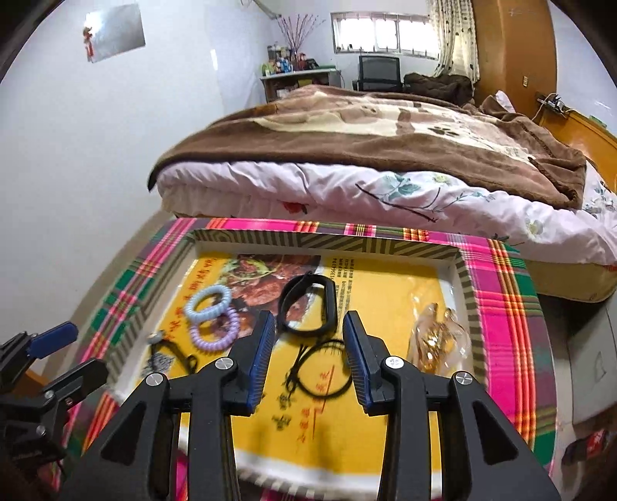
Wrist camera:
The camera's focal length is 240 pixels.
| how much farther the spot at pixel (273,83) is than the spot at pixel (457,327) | 186.3 centimeters |
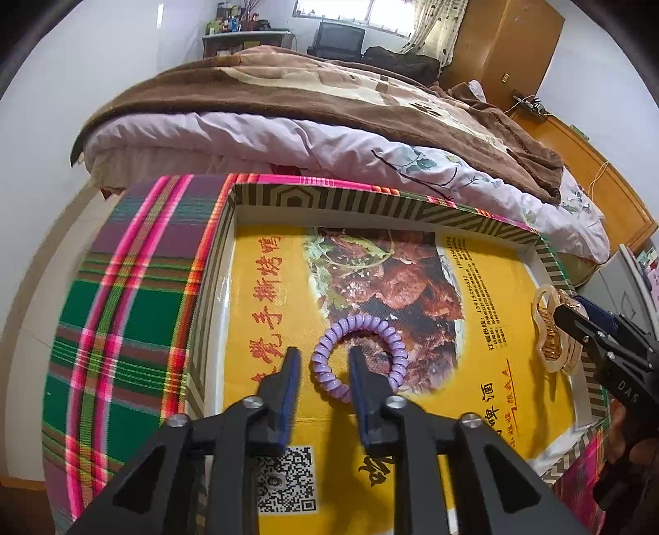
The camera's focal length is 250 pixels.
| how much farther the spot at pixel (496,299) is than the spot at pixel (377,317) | 4.1 centimeters |
